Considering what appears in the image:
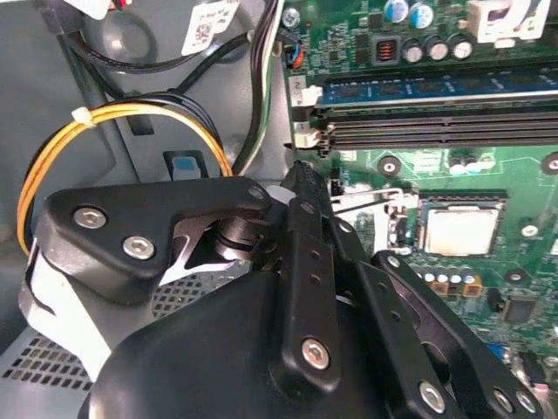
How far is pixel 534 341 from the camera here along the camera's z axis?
23.1cm

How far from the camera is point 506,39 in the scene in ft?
0.388

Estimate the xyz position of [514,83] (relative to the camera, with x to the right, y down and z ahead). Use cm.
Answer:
(8.7, -4.5, 12.5)

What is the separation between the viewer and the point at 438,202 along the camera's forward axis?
0.180m

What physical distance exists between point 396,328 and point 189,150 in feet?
0.537

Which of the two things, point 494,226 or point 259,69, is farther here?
point 494,226

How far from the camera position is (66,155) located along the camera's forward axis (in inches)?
6.75

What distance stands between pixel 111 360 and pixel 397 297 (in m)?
0.072

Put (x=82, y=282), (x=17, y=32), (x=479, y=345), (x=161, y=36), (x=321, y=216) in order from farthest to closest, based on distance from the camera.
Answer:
(x=161, y=36) > (x=17, y=32) > (x=321, y=216) > (x=479, y=345) > (x=82, y=282)

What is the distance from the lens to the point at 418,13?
13.0 cm

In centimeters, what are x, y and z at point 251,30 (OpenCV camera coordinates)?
(-1.2, -8.1, 15.7)

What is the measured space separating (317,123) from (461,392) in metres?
0.118

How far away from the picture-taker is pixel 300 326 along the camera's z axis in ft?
0.225

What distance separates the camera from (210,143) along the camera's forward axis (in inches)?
5.84

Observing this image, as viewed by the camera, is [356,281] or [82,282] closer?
[82,282]

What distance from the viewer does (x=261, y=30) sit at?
145 millimetres

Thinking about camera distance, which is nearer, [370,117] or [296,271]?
[296,271]

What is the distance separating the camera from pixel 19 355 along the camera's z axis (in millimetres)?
126

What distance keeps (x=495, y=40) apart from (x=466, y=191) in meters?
0.081

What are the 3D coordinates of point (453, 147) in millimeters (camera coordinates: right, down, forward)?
(82, -27, 160)

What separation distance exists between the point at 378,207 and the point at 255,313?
12.8 cm

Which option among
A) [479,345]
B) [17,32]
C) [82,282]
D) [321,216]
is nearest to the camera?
[82,282]
